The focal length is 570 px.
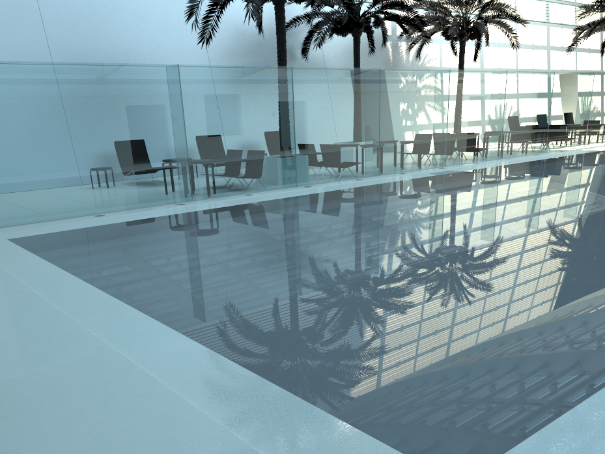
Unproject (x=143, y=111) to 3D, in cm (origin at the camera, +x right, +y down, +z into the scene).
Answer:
(-306, -217, 1148)

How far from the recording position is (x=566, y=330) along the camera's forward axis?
14.4 ft

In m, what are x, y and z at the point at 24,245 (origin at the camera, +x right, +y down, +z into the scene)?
(-4.20, 0.28, 8.63)

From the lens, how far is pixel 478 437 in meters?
2.91

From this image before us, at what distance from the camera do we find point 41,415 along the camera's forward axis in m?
3.25

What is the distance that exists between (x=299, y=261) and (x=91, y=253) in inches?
119

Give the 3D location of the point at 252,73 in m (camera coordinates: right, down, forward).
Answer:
(-1.08, -3.22, 12.96)

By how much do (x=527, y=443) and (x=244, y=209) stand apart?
8839mm

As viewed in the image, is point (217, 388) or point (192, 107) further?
point (192, 107)

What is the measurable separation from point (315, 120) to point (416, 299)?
9478 millimetres

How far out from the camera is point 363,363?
3908mm

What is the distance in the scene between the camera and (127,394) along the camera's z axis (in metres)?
3.48

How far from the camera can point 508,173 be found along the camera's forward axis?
15464 mm

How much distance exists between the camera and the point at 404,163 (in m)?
16.4

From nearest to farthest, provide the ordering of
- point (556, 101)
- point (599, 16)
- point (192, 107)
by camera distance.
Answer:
point (192, 107), point (556, 101), point (599, 16)

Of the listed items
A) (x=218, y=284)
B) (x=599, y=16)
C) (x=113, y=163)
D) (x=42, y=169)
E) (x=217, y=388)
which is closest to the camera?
(x=217, y=388)

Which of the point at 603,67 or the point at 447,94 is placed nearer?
the point at 447,94

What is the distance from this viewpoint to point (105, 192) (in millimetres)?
11136

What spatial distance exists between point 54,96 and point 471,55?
2263 centimetres

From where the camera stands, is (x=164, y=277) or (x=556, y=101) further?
(x=556, y=101)

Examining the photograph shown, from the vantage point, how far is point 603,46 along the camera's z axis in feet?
91.8

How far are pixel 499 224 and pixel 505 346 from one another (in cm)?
492

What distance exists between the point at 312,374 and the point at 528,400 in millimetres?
1374
